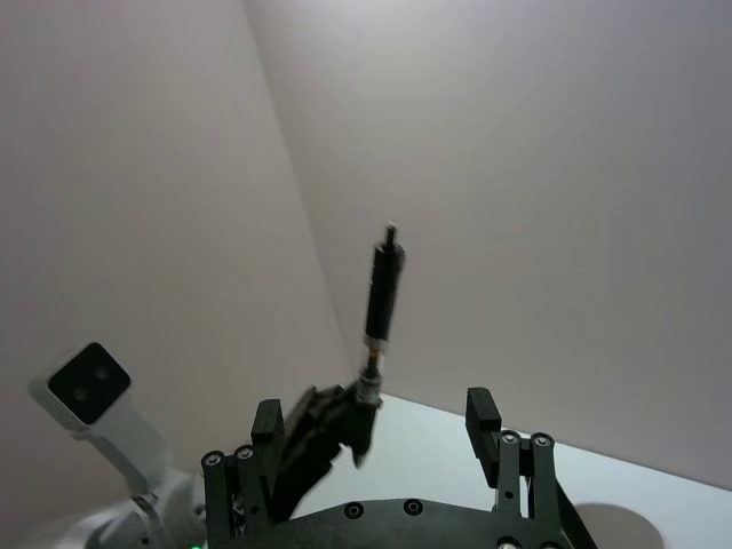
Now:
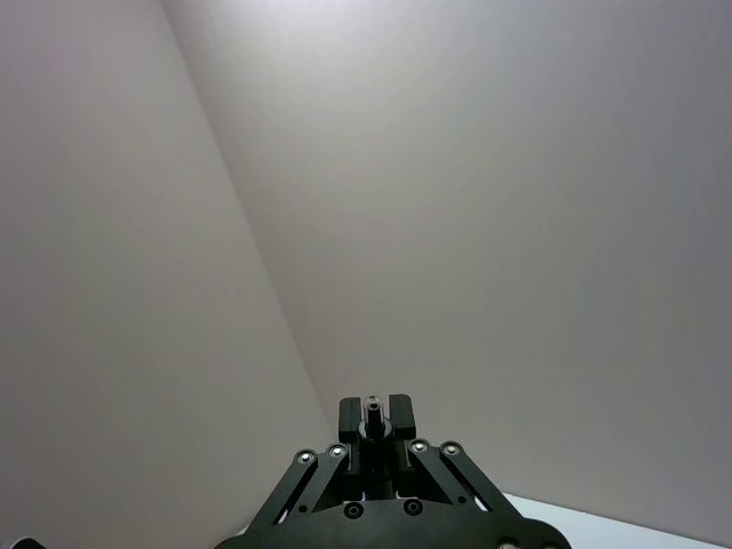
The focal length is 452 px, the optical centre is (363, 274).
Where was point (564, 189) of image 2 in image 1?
[570, 117]
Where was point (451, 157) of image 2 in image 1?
[468, 82]
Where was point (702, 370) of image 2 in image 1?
[676, 297]
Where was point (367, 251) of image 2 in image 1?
[383, 176]
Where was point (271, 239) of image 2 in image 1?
[295, 163]
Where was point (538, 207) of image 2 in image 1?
[544, 135]
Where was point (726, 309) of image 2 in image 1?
[705, 238]
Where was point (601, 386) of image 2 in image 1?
[583, 311]
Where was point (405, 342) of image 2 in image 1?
[410, 266]
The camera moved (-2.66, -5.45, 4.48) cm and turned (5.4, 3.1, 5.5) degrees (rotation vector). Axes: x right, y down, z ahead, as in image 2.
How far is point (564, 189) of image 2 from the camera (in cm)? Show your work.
Match in image 1: (570, 117)
Lens distortion: small
Corrected for the turn = (570, 117) rotated by (-5.4, -3.1, -5.5) degrees = (523, 149)
Parallax in x = 523 - 564 = -41 px
Pixels from centre = 523 - 363 = 160 px
Depth = (focal length * move right - pixels from centre * move ahead) / parallax = (452 * (-2.66) - 160 * 4.48) / (-41) = (-1202.32 - 716.8) / (-41) = -1919.12 / (-41) = 46.8 cm
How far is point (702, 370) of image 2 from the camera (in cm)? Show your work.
Match in image 1: (676, 297)
Lens distortion: small
Corrected for the turn = (676, 297) rotated by (-5.4, -3.1, -5.5) degrees = (646, 310)
Parallax in y = 310 - 370 = -60 px
Pixels from centre = 310 - 274 = 36 px
Depth = (focal length * move down - pixels from centre * move ahead) / parallax = (452 * (-5.45) - 36 * 4.48) / (-60) = (-2463.4 - 161.28) / (-60) = -2624.68 / (-60) = 43.7 cm
